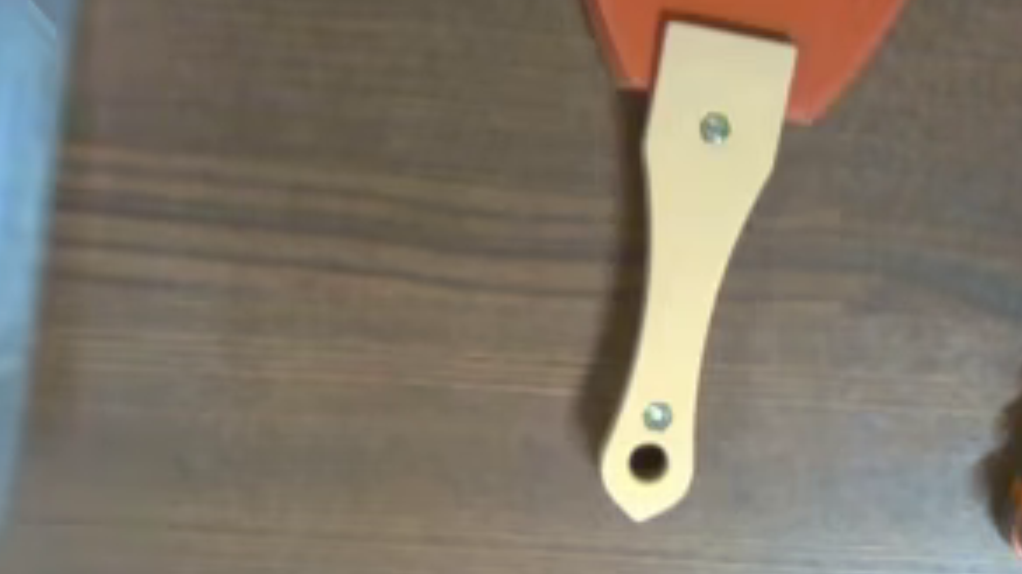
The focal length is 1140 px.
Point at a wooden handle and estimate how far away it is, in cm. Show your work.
Pixel: (722, 71)
Opposite edges: (639, 520), (732, 32)
Size in the image = √((732 − 639)² + (520 − 32)²) = 497 px
True size ≈ 13.0 cm
Distance = focal length × true size / size in the image = 1140 × 13.0 / 497 = 29.8 cm
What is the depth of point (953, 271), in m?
0.315
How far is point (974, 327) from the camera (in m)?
0.318
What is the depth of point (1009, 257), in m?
0.315
